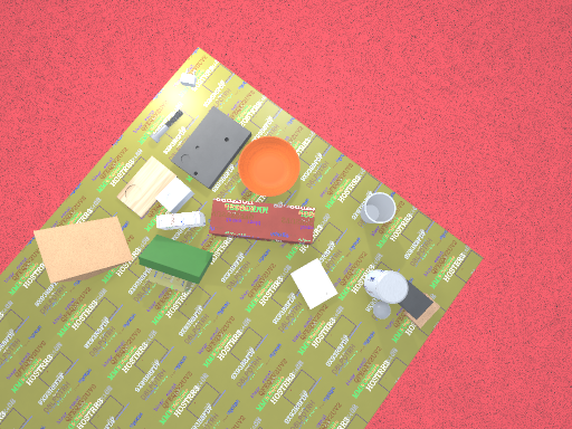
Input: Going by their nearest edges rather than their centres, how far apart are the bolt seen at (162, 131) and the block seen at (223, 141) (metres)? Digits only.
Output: 0.053
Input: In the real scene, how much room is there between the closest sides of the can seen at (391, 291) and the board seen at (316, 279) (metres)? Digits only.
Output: 0.066
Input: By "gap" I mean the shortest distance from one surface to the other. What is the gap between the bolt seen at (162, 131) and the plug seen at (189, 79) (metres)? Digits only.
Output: 0.069
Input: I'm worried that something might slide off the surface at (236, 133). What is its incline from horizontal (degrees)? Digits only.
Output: 0
